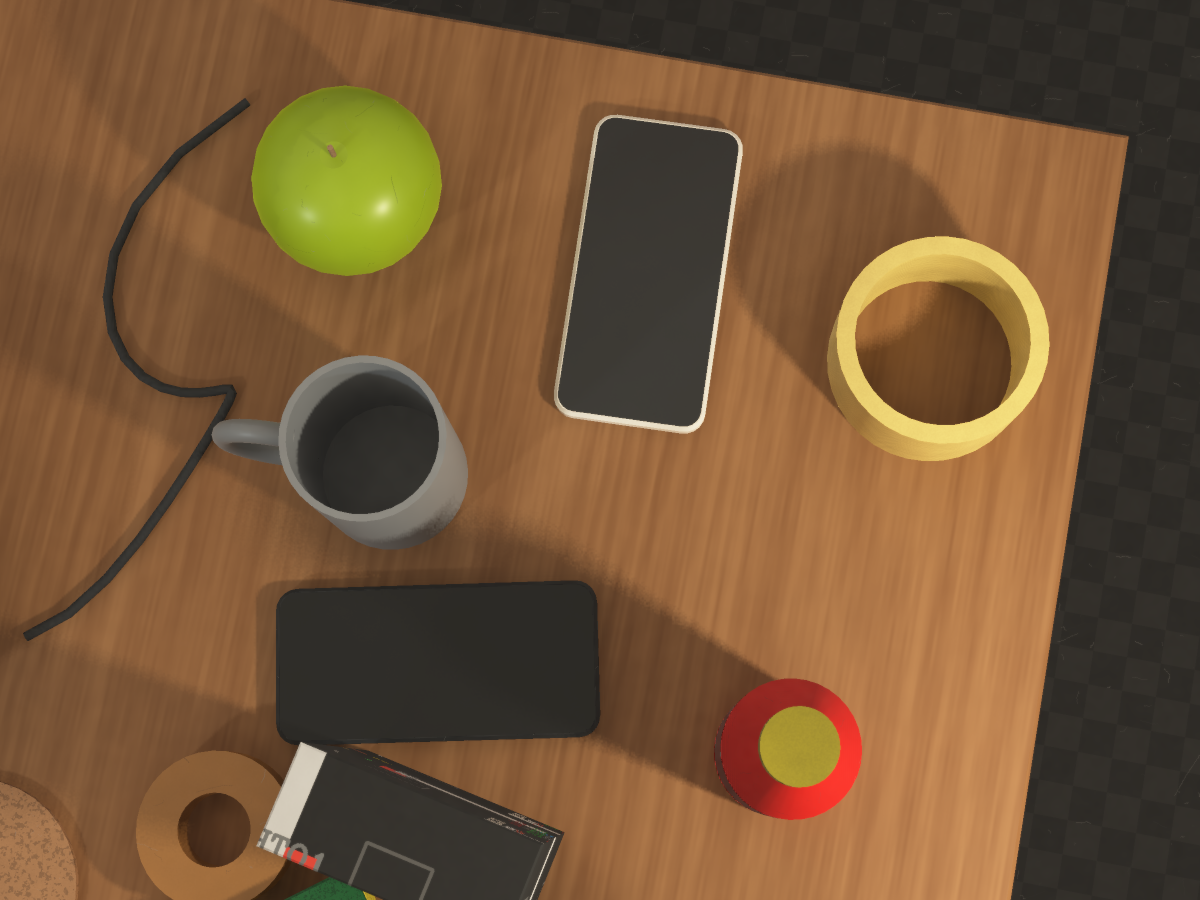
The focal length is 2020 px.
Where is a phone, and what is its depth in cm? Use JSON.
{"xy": [437, 663], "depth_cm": 89.9}
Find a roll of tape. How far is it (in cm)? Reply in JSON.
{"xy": [979, 282], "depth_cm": 90.7}
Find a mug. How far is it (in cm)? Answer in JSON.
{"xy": [363, 451], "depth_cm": 91.9}
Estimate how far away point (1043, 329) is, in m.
0.88
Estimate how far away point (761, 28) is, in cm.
177.4
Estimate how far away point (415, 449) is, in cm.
91.9
